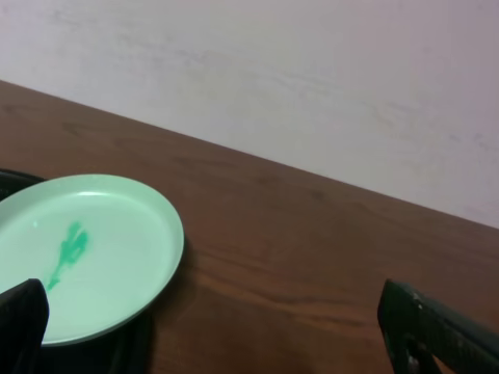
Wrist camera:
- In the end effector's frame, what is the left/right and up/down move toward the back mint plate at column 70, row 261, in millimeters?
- 117 millimeters left; 106 millimeters down
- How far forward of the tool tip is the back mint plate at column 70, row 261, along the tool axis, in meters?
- roughly 0.160 meters
